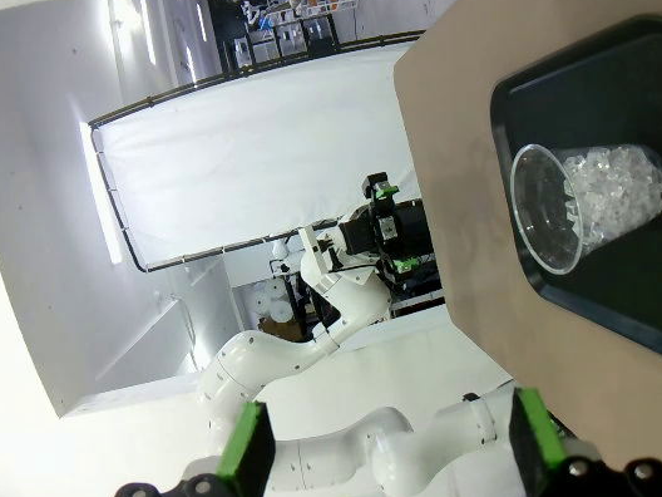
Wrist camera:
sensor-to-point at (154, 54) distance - 4.4 m
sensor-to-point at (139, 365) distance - 2.9 m
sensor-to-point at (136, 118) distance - 2.5 m
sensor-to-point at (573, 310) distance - 0.5 m
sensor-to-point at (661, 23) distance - 0.2 m
